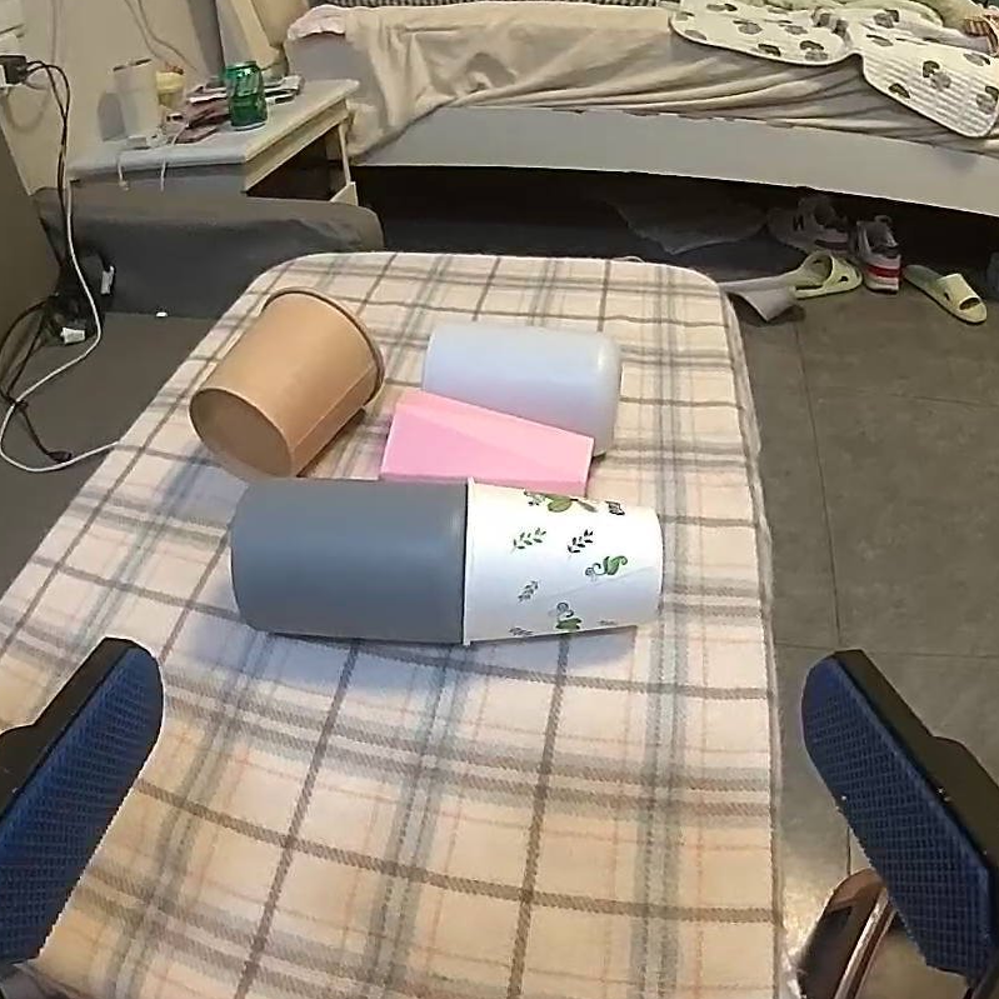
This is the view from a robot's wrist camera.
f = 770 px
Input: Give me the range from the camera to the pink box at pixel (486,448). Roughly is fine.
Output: 0.36 m.
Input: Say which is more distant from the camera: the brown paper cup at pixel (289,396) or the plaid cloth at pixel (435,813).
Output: The brown paper cup.
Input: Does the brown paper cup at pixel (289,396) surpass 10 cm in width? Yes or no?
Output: No.
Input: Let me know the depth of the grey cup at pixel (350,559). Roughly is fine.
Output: 0.30 m.
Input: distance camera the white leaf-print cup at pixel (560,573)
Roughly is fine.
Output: 0.30 m.
